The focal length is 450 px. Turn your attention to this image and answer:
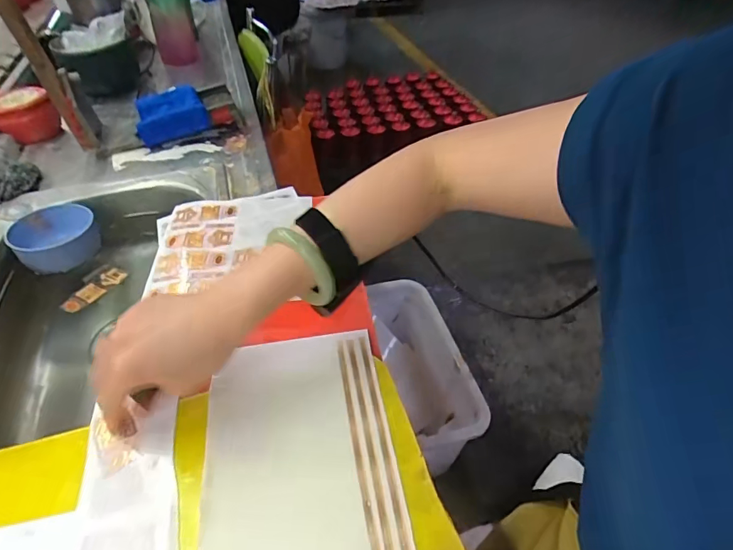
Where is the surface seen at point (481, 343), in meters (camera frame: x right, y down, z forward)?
(0.319, 0.191, 1.256)

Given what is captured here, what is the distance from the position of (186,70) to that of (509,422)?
117.2 centimetres

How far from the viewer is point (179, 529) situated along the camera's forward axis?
334mm

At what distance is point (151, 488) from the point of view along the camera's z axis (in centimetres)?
35.5

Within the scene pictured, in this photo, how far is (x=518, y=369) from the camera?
1.21 m

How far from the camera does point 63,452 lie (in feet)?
1.24

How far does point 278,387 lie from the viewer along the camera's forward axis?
1.366ft

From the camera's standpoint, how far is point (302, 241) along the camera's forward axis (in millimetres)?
357

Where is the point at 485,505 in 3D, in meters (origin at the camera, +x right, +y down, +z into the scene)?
(0.275, 0.534, 1.044)

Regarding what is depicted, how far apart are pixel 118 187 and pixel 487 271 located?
990 mm

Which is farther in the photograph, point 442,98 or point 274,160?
point 442,98

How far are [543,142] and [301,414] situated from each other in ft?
0.98

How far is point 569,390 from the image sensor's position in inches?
45.71

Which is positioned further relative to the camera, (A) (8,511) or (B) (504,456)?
(B) (504,456)

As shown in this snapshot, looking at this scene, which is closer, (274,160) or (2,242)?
(2,242)

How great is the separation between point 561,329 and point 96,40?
1.34 metres

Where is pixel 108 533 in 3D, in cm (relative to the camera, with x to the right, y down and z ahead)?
(-19.6, 19.6, 33.4)

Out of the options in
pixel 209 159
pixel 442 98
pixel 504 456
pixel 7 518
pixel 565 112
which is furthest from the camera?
pixel 442 98

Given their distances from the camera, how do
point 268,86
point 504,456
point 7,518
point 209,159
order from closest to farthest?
1. point 7,518
2. point 209,159
3. point 268,86
4. point 504,456

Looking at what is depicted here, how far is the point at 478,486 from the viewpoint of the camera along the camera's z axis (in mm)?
1060

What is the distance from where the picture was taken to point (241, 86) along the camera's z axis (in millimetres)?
1002

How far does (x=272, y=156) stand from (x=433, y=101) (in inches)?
55.38

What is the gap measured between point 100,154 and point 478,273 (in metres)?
1.00
